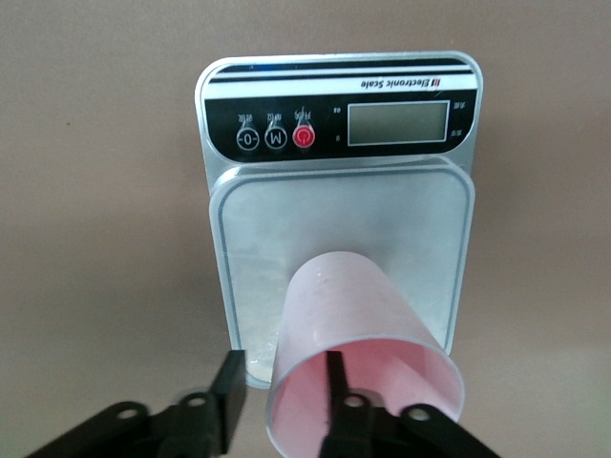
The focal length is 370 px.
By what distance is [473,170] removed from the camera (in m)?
0.232

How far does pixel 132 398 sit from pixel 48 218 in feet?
0.505

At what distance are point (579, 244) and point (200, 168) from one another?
268 mm

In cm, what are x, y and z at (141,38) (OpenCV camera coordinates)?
(-8.5, -9.9, 18.6)

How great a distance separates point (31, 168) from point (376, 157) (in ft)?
0.639

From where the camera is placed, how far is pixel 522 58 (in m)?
0.207

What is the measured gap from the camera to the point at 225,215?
19.7 centimetres

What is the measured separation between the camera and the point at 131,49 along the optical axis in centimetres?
18.8

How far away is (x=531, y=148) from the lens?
0.230 meters

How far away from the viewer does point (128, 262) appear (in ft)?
0.783

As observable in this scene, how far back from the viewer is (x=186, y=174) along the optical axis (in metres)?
0.218

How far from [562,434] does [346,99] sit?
1.269 ft

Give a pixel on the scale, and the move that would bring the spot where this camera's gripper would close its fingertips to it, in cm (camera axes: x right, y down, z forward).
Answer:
[340,238], offset (2.8, -5.9, 4.3)

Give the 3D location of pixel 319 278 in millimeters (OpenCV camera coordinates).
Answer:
(5, 23, 186)

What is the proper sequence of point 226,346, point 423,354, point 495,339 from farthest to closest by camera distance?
point 495,339, point 226,346, point 423,354

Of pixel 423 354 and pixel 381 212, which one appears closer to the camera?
pixel 423 354

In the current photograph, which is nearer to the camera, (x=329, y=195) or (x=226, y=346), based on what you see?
(x=329, y=195)

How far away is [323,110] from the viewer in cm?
18.6
